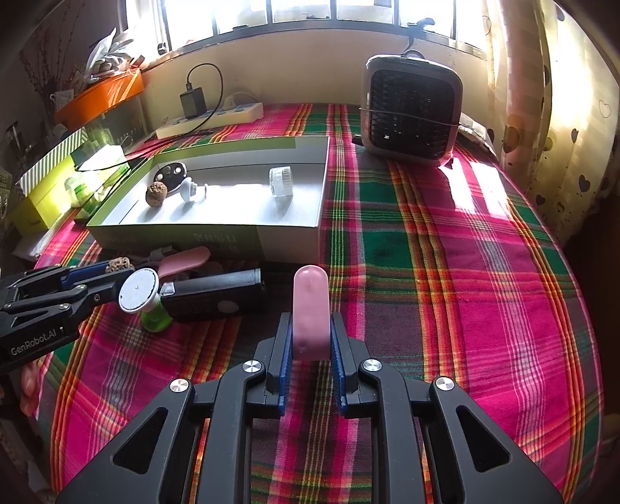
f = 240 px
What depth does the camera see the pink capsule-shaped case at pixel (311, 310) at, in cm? about 11.1cm
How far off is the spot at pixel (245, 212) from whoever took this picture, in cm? about 20.7cm
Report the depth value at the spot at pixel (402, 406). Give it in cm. about 5.8cm
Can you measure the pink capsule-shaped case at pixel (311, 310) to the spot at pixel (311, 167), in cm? about 18.6cm
